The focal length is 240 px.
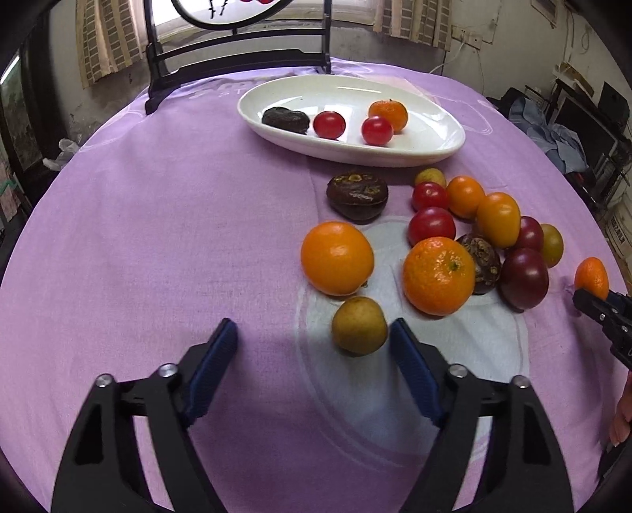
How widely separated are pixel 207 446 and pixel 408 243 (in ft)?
0.56

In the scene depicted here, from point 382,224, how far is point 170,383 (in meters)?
0.15

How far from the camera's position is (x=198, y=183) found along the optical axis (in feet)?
0.61

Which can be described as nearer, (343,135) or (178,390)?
(178,390)

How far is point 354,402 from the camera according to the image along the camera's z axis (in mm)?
102

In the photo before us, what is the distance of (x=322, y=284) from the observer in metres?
0.12

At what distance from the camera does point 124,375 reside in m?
0.10

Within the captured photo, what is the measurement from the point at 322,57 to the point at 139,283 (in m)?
0.46

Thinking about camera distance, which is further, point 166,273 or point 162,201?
point 162,201

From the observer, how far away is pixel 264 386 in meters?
0.10

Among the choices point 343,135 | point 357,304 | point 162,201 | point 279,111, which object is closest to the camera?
point 357,304

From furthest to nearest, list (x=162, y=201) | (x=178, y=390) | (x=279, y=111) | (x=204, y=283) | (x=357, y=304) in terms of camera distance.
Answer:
(x=279, y=111)
(x=162, y=201)
(x=204, y=283)
(x=357, y=304)
(x=178, y=390)

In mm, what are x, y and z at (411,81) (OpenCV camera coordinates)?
(208, -377, 377)

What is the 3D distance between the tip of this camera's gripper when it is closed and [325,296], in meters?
0.02

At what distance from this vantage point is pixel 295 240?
0.15m

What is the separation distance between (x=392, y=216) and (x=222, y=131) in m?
0.21

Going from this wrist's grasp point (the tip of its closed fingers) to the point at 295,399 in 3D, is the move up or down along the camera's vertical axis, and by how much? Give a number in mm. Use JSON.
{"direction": "down", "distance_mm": 32}

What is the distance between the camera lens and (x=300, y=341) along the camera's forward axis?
0.392 feet

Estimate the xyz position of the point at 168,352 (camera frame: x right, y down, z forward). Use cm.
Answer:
(-7.9, 5.1, 11.0)

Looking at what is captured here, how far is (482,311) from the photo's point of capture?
0.13m

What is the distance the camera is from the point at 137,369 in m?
0.10

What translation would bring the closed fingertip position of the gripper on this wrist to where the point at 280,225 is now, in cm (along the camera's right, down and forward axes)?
(-2.1, -5.8, 3.0)

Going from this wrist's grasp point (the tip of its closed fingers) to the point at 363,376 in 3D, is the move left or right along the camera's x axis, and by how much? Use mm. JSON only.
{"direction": "right", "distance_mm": 26}

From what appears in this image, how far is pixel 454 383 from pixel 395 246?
0.10m

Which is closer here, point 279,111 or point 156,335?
point 156,335

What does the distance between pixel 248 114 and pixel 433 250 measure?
21.9cm

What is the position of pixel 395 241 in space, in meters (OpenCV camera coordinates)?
(0.056, -0.012, 0.156)
